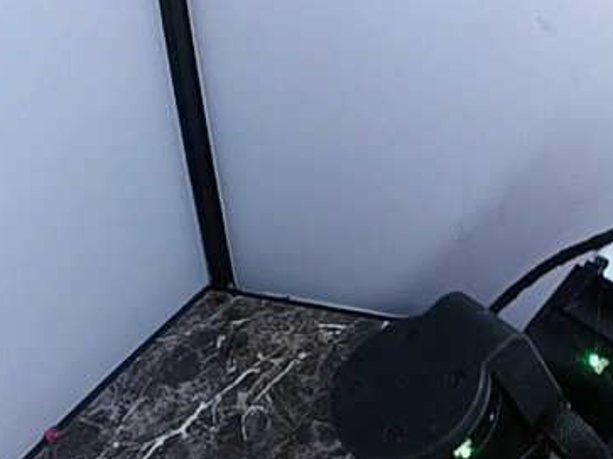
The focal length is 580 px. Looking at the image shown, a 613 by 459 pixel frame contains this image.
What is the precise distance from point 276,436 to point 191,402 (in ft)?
0.41

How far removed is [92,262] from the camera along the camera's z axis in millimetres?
726

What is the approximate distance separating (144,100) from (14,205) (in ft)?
0.85

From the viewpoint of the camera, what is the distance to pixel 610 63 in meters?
0.58

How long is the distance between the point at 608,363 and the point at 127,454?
53.9 centimetres

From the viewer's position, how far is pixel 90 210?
719 mm

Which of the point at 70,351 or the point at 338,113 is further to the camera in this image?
the point at 338,113

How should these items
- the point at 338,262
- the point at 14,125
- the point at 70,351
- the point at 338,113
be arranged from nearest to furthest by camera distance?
the point at 14,125 → the point at 70,351 → the point at 338,113 → the point at 338,262

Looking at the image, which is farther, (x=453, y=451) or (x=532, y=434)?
(x=532, y=434)

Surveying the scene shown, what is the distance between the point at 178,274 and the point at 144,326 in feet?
0.35

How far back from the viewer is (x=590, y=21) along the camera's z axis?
575mm

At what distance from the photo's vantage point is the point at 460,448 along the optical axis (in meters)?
0.17

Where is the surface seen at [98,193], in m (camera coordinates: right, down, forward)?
(-0.271, -0.051, 0.727)

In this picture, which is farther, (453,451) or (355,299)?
(355,299)

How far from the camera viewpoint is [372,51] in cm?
71.6

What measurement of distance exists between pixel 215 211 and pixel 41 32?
413 mm

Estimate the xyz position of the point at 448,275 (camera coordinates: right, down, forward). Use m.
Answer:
(0.200, 0.064, 0.801)

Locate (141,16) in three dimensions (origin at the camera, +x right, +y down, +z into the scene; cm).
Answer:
(-23.0, -30.4, 76.0)

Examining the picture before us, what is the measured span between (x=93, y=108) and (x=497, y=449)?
0.67m

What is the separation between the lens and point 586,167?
2.118 ft

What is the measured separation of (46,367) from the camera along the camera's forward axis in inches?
26.06

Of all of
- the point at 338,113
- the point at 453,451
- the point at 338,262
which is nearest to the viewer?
the point at 453,451

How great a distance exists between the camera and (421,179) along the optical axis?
76.0 cm
